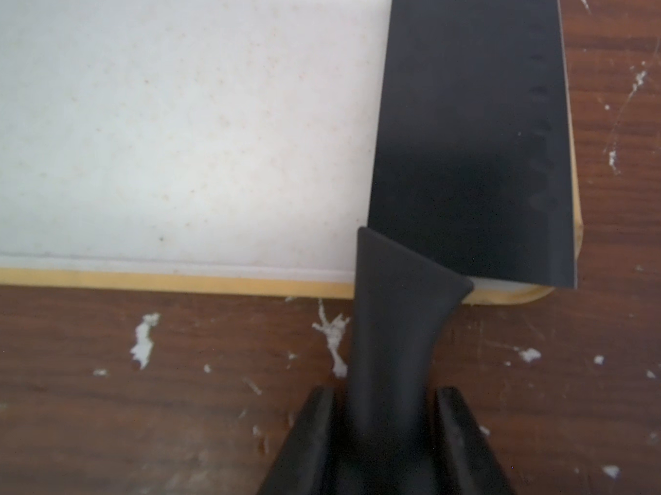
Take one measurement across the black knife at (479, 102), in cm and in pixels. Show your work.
Physical span ≈ 6.6 cm
Endpoints: (381, 102), (566, 102)
Span in the image = 566 - 381 = 185 px
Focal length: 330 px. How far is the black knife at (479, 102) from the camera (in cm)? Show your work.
Depth = focal length · physical span / span in the image = 330 · 6.6 / 185 = 11.8 cm
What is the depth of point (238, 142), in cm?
11.5
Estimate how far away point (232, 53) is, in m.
0.12
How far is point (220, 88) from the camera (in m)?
0.12
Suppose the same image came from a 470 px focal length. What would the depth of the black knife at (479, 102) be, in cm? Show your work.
Depth = focal length · physical span / span in the image = 470 · 6.6 / 185 = 16.8 cm
